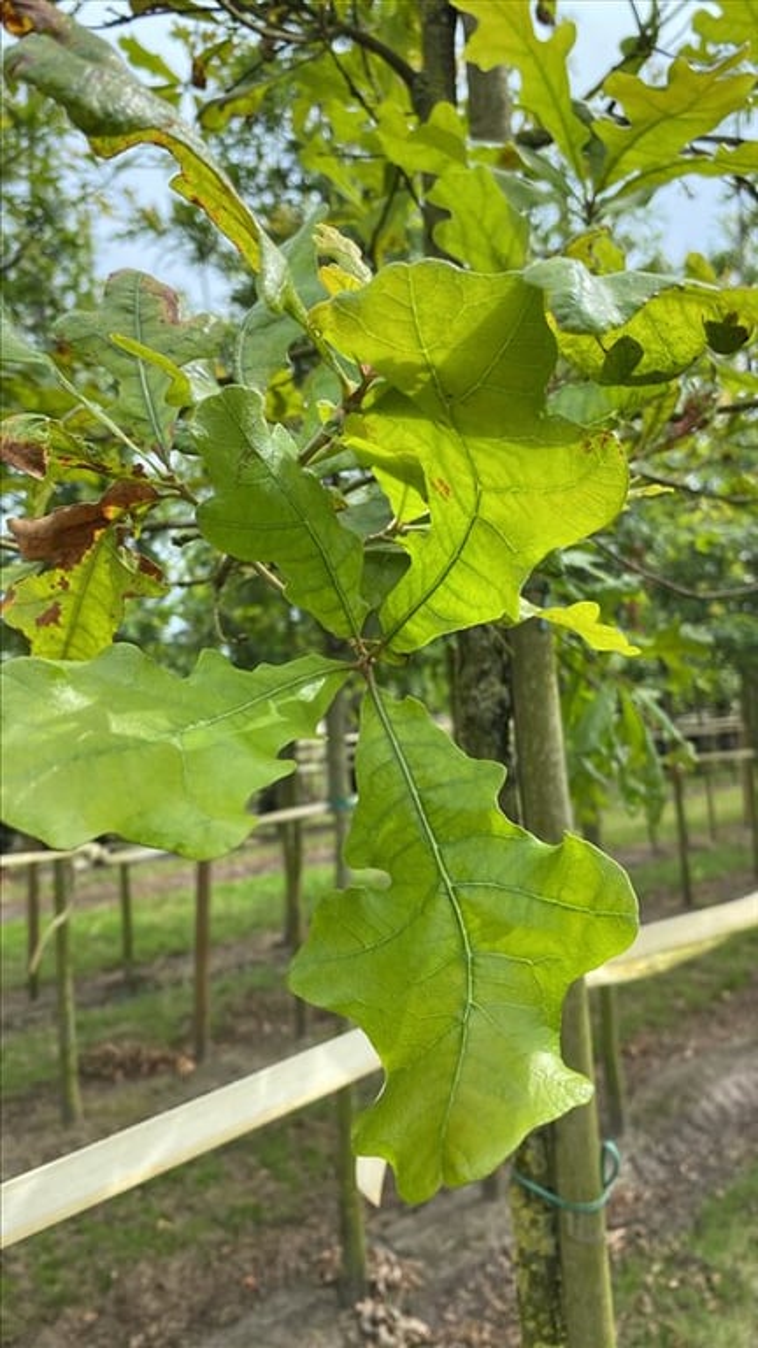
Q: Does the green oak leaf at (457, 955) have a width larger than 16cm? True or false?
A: False
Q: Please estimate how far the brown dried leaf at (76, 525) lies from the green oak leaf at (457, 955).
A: 21.0cm
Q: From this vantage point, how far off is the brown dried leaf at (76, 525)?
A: 52.8cm
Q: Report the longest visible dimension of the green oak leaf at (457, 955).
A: 15.7cm
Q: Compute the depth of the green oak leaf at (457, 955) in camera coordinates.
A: 47.0cm
